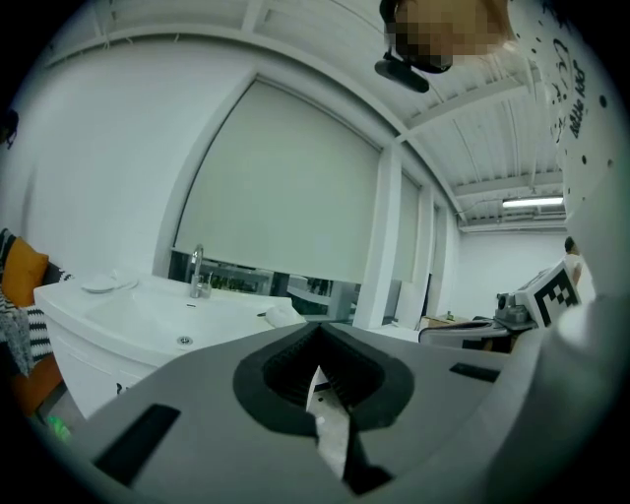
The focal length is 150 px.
pixel [285, 216] z-depth (mm) = 1025
pixel [418, 232] depth value (mm) = 1957
pixel [409, 281] camera distance (mm) = 1871
front-most of pixel [240, 260], pixel [314, 177] = pixel [240, 260]
pixel [305, 224] observed depth (mm) = 1098
pixel [430, 298] z-depth (mm) = 2244
Euclidean pixel [240, 260]–pixel [285, 216] (mm) = 429
